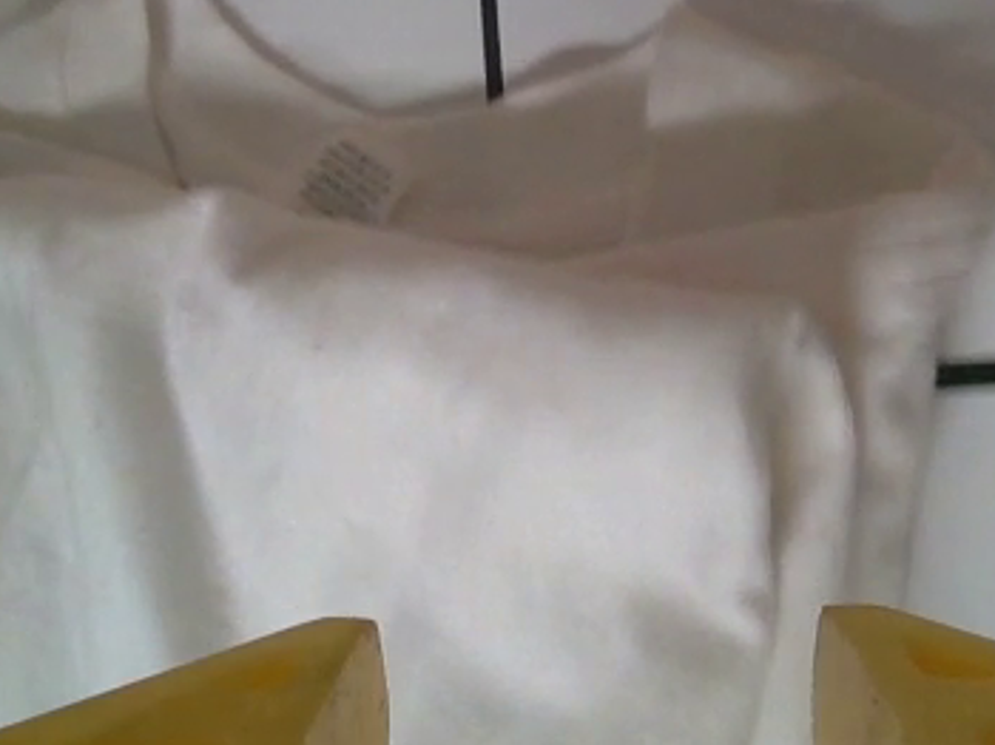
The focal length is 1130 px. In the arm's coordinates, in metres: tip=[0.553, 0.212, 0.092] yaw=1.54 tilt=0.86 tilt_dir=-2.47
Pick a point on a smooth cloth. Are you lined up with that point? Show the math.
Smooth cloth: pixel (575, 408)
Where the gripper would land if lowered vertically: (910, 576)
Offset right in the picture ~ -0.035 m
Offset up in the picture ~ 0.023 m
Picture right, in the arm's axes = (cos(yaw), sin(yaw)) = (cos(1.54), sin(1.54)) = (0.031, 1.000)
Picture up, in the arm's axes = (-sin(yaw), cos(yaw)) = (-1.000, 0.031)
Move = offset right * picture right + offset up * picture up = -0.035 * (0.031, 1.000) + 0.023 * (-1.000, 0.031) = (-0.024, -0.034) m
New position = tip + move = (0.553, 0.212) + (-0.024, -0.034) = (0.529, 0.178) m
Distance to move = sqrt((-0.024)**2 + (-0.034)**2) = 0.042 m
Lined up (within 0.02 m)? 0.042 >= 0.02, so no
